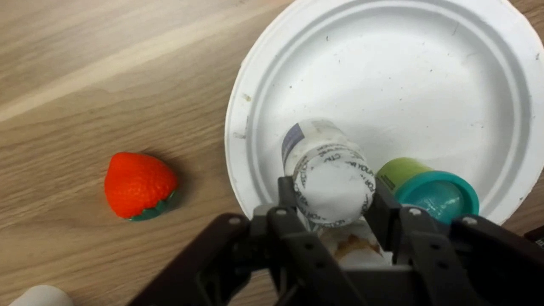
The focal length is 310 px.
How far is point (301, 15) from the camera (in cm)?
18.9
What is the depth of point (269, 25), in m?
0.19
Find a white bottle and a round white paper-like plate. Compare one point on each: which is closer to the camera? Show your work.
White bottle: at (325, 165), depth ≈ 14.2 cm
Round white paper-like plate: at (418, 70), depth ≈ 21.4 cm
Compare the depths: 14.2 < 21.4
Closer: white bottle
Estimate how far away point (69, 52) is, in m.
0.21
